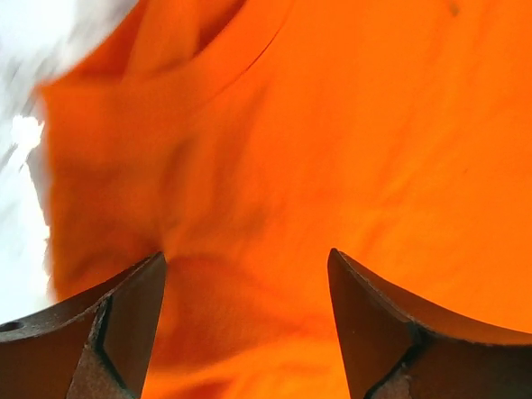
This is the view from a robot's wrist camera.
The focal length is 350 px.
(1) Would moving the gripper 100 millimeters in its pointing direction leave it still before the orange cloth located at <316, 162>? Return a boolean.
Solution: false
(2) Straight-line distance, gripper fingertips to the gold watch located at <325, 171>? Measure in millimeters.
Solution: not in the image
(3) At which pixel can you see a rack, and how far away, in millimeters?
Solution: rack not found
